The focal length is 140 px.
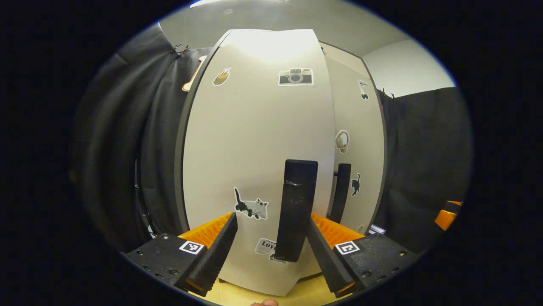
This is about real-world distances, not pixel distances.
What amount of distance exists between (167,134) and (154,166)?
0.186 m

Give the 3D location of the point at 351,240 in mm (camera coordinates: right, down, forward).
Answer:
(62, 74, 71)

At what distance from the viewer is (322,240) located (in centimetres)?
7.8

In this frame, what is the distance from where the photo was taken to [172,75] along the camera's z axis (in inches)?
19.08

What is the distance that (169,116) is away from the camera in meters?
0.498

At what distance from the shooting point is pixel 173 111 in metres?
0.505

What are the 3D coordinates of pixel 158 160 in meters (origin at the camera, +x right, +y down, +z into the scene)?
(-0.535, 0.030, 0.483)

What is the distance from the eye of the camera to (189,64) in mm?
504

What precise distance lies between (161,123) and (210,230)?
663 mm

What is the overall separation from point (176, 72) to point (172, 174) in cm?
65.5

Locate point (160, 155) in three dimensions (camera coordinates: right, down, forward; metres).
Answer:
(-0.526, 0.002, 0.491)

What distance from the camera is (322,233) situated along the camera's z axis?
0.092 metres

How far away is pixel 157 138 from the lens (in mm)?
473

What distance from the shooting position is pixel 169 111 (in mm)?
497

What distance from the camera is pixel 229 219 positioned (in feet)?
0.405
